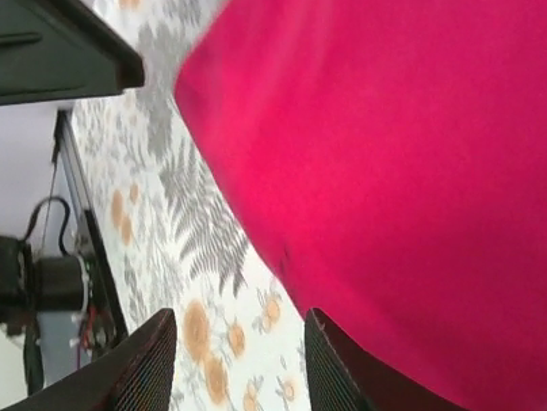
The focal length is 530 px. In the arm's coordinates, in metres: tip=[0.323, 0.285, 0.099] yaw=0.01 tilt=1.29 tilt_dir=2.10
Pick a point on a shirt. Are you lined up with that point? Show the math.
Shirt: pixel (461, 164)
Going straight down, the gripper lands at: (382, 318)
Error right in the picture ≈ 0.034 m
Error up in the picture ≈ 0.044 m
Picture right, in the arm's axes = (cos(yaw), sin(yaw)) = (cos(0.01), sin(0.01)) = (1.000, 0.010)
Picture up, in the arm's axes = (-sin(yaw), cos(yaw)) = (-0.010, 1.000)
Move = error right · picture right + error up · picture up = 0.034 · (1.000, 0.010) + 0.044 · (-0.010, 1.000) = (0.034, 0.044) m
Goal = tip + move = (0.323, 0.285) + (0.034, 0.044) = (0.357, 0.329) m
Distance to move = √(0.034² + 0.044²) = 0.056 m
Lined up (within 0.02 m)? 0.056 ≥ 0.02, so no
